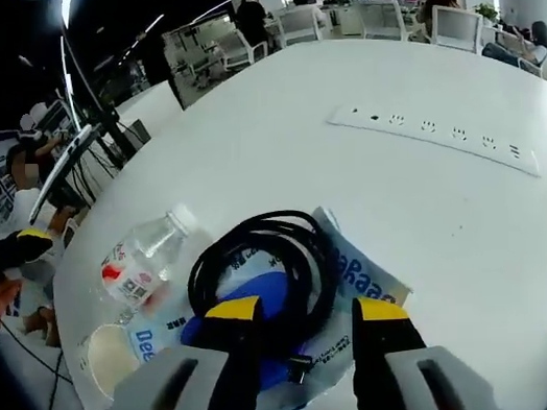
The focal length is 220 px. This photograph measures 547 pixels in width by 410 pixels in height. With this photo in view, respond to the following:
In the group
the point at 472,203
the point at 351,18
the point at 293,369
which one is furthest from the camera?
the point at 351,18

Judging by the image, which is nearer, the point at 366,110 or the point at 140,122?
the point at 366,110

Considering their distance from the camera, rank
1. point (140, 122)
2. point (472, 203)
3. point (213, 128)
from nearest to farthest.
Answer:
point (472, 203)
point (213, 128)
point (140, 122)

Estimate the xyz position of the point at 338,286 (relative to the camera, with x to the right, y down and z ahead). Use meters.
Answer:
(0.040, 0.052, 0.128)

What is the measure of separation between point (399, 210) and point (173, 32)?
5819 mm

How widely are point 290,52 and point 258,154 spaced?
1.996ft

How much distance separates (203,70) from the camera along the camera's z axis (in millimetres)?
3804

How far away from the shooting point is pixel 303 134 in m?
0.274

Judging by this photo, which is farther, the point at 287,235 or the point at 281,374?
the point at 287,235

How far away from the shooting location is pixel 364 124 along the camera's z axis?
24.7cm

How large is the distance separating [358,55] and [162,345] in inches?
26.45

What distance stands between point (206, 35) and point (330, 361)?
18.250 ft

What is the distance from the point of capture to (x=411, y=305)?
0.114 metres

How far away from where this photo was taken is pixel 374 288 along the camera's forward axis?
11.1cm

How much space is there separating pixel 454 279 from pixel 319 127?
233 mm

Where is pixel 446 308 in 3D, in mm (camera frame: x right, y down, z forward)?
(113, 72, 101)

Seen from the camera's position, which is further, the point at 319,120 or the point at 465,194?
the point at 319,120

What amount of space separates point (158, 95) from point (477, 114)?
2.002 metres

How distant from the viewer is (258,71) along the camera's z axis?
573 mm

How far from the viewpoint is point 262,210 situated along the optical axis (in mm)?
214

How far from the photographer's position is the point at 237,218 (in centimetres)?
21.8

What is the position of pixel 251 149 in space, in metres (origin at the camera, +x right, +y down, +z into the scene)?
(-0.031, -0.074, 0.289)

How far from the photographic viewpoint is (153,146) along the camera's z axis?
0.458 m
